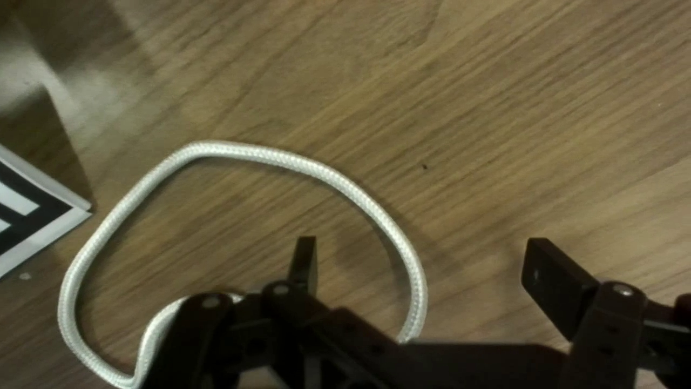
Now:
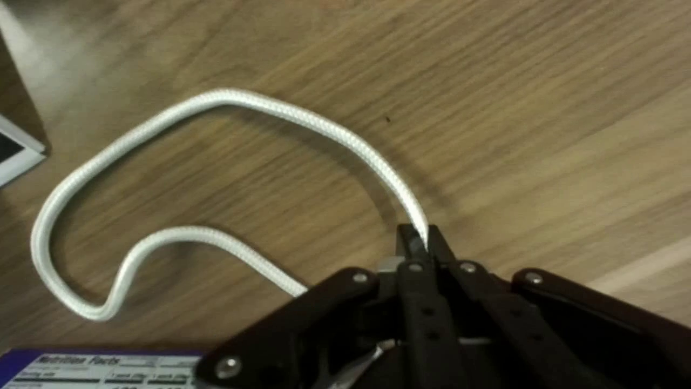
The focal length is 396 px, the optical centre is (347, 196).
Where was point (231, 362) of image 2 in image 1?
on the gripper
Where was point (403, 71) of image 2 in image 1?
[439, 117]
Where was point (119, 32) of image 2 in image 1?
[158, 93]
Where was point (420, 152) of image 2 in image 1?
[460, 198]
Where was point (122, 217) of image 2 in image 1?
[161, 269]
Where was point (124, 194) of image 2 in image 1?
[163, 247]
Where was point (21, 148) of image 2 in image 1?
[70, 207]
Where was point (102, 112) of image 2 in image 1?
[142, 169]
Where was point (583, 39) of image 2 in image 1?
[637, 74]
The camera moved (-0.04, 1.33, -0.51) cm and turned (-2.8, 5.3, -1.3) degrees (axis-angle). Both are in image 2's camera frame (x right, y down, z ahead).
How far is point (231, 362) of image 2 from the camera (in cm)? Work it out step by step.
Same point in image 1: it moves with the camera, so can't triangulate
Estimated depth ≈ 8.6 cm
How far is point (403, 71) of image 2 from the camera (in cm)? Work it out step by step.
Same point in image 1: (439, 117)
Lens distortion: small
With the camera's turn undone = (439, 117) rotated by (2.8, -5.3, 1.3) degrees = (404, 100)
Shift in y = 100 - 71 = 29 px
Pixels from centre = 100 - 196 = -96 px
Depth = (focal length * move down - pixels from centre * move ahead) / shift = (396 * 1.33 - (-96) * (-0.51)) / 29 = (526.68 - 48.96) / 29 = 477.72 / 29 = 16.5 cm
